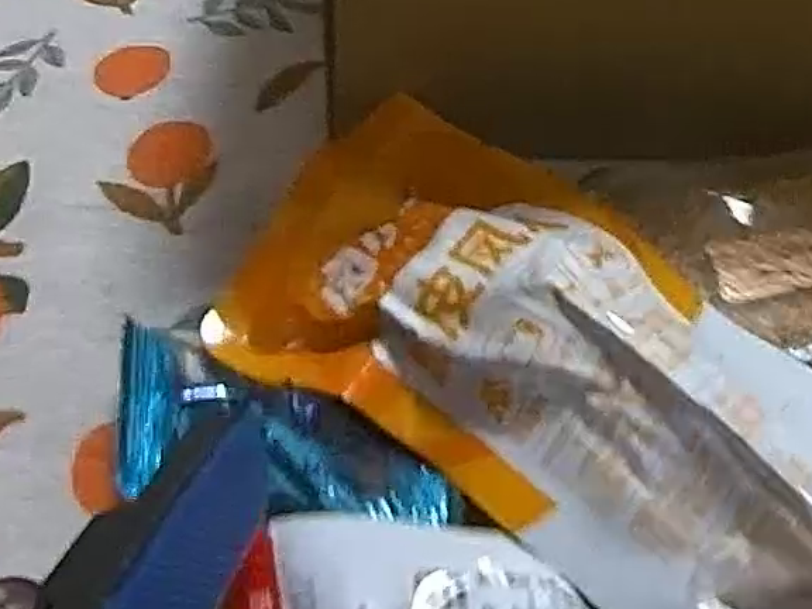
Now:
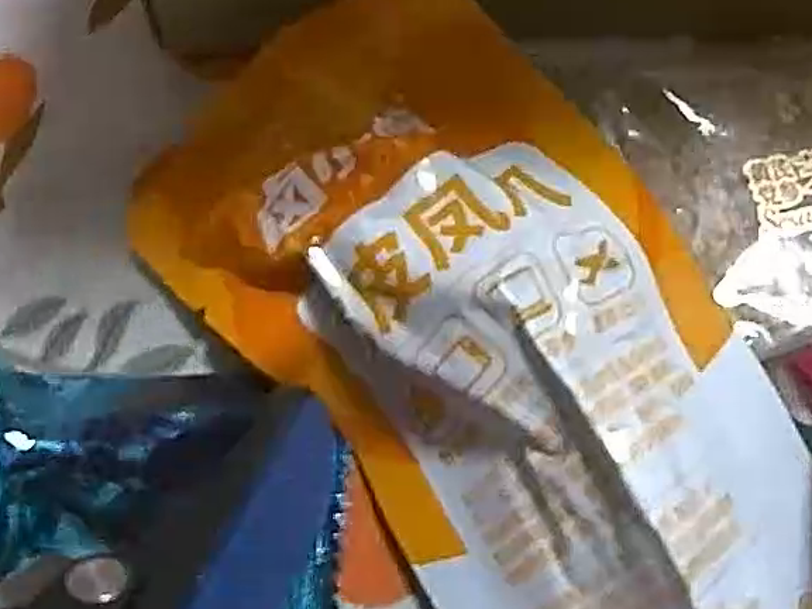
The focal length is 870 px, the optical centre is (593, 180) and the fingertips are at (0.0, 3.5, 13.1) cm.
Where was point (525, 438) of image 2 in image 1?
[584, 386]
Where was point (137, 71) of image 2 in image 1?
[298, 141]
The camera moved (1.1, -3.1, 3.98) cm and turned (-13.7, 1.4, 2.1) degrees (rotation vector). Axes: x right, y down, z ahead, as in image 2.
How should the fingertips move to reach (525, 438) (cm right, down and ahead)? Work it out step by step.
Same point in image 1: (584, 386)
Lens distortion: small
Corrected for the turn = (584, 386) rotated by (13.7, -1.4, -2.1) degrees = (567, 175)
Shift in y = 175 - 438 = -263 px
Pixels from centre = 175 - 180 = -5 px
Depth = (focal length * move down - pixels from centre * move ahead) / shift = (870 * (-3.1) - (-5) * 3.98) / (-263) = (-2697 - (-19.9)) / (-263) = -2677.1 / (-263) = 10.2 cm
Right of the camera = (x - centre x) * depth / focal length = (525 - 593) * 10.2 / 870 = -0.8 cm
Down from the camera = (y - centre y) * depth / focal length = (438 - 180) * 10.2 / 870 = 3.0 cm
Offset = (right, down, depth) - fingertips = (-0.8, 3.0, 10.2) - (0.0, 3.5, 13.1) = (-0.8, -0.5, -2.9) cm
Between the fingers? maybe
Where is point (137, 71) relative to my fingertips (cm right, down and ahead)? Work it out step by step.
Same point in image 1: (298, 141)
Lens distortion: too large to triangulate
Depth ~ 14.5 cm
Right of the camera ~ -8.5 cm
Down from the camera ~ -2.0 cm
Offset = (right, down, depth) - fingertips = (-8.5, -2.0, 14.5) - (0.0, 3.5, 13.1) = (-8.5, -5.5, 1.4) cm
Between the fingers? no
